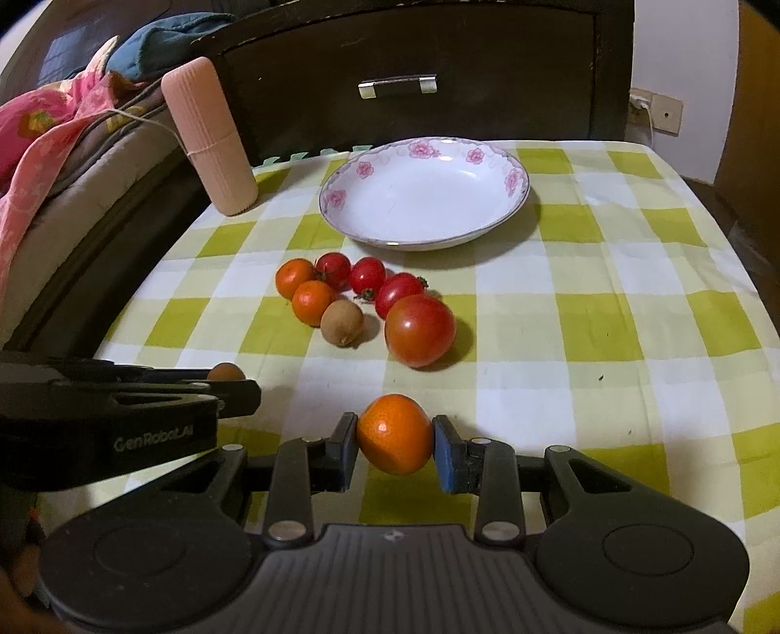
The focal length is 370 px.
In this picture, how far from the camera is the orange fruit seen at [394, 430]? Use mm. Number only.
124
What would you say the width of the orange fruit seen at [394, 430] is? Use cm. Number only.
3.0
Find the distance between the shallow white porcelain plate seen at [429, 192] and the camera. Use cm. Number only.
32.1
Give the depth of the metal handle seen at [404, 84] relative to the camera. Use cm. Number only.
33.3
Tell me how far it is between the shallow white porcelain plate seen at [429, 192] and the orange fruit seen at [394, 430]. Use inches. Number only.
10.3
